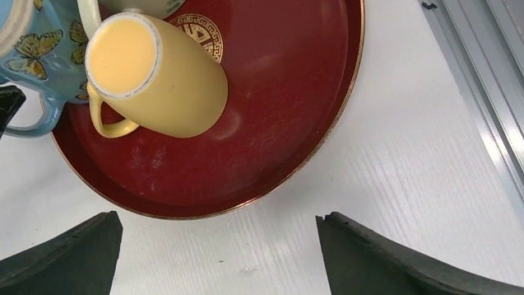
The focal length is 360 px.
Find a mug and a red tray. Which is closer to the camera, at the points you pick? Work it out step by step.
Mug: at (155, 73), depth ~ 22.0 cm
Red tray: at (287, 18), depth ~ 29.7 cm
Compare the depths: 22.0 < 29.7
Closer: mug
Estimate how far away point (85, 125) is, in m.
0.355
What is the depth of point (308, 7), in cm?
29.2
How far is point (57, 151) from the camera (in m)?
0.370
